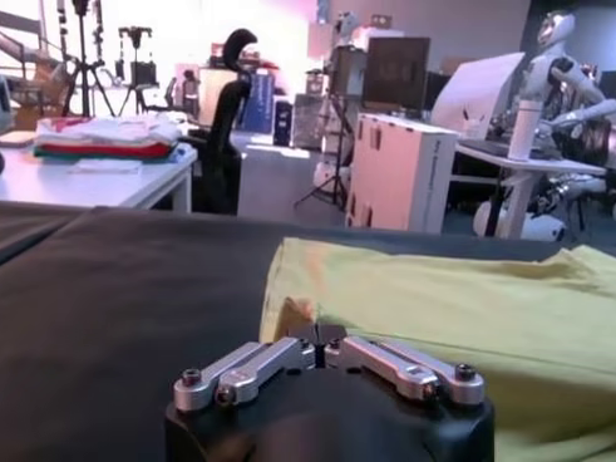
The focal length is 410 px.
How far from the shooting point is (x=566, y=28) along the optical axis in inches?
102.19

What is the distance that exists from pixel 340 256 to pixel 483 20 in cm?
844.7

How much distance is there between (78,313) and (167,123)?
2.280ft

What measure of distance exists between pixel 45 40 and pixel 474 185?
15.257ft

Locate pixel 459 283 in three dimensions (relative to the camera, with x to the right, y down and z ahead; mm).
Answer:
(164, 56, 447)

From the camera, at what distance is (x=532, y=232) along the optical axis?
2712 millimetres

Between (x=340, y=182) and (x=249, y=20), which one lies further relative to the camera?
(x=249, y=20)

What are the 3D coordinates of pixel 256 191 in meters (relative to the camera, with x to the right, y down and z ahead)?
(-0.472, -0.360, 3.769)

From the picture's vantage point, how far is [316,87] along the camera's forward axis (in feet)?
20.96

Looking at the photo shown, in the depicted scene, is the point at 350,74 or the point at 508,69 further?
the point at 350,74

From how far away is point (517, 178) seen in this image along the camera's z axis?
4.686 feet

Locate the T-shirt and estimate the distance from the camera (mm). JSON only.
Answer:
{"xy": [487, 327], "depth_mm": 371}

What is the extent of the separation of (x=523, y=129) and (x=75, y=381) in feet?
4.80

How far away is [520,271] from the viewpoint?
48.3cm

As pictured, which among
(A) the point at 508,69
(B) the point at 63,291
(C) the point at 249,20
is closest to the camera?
(B) the point at 63,291

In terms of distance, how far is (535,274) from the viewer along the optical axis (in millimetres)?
483

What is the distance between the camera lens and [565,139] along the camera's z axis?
2.90 meters

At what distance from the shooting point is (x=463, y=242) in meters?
0.58
